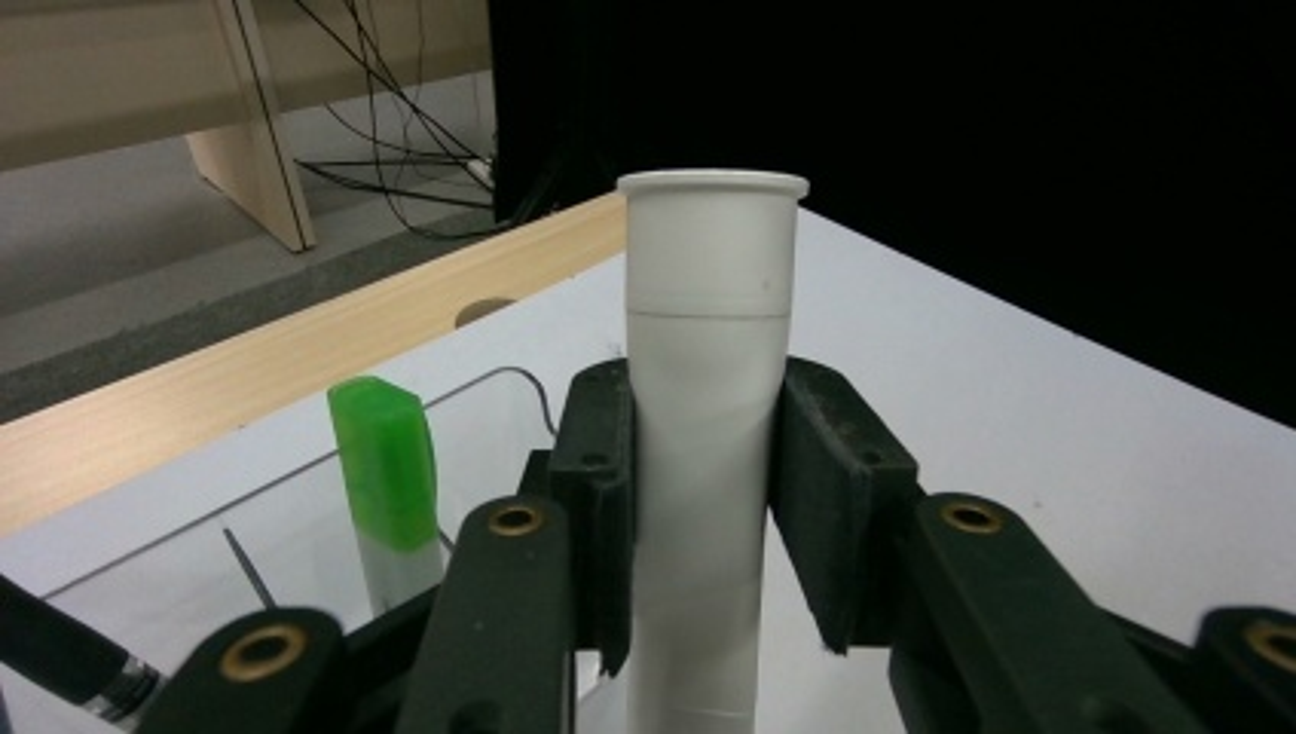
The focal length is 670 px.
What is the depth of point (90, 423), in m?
0.325
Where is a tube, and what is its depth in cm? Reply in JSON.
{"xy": [704, 444], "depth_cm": 8.9}
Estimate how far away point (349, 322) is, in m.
0.404
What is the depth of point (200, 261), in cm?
160.3
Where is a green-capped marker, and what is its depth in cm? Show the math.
Location: (383, 484)
Endpoints: (350, 499), (436, 480)
Size in the image = sqrt((436 - 350)^2 + (499 - 480)^2) = 88 px
Real size ≈ 2.2 cm
Distance = focal length * real size / size in the image = 670 * 2.2 / 88 = 16.8 cm
